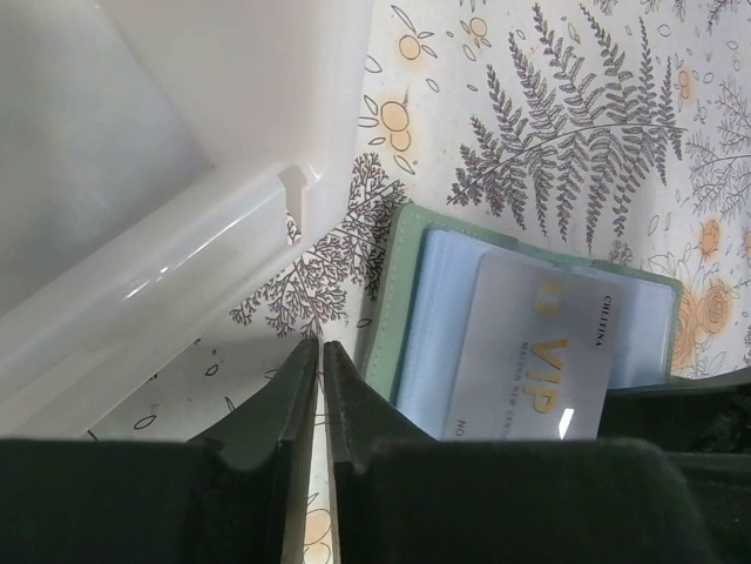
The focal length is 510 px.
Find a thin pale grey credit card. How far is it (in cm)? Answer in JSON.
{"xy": [534, 373], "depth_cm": 17.2}
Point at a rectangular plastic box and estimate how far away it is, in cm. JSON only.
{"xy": [81, 146], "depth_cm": 11.9}
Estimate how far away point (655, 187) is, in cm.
23.9
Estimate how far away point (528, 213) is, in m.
0.20
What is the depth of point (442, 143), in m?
0.17
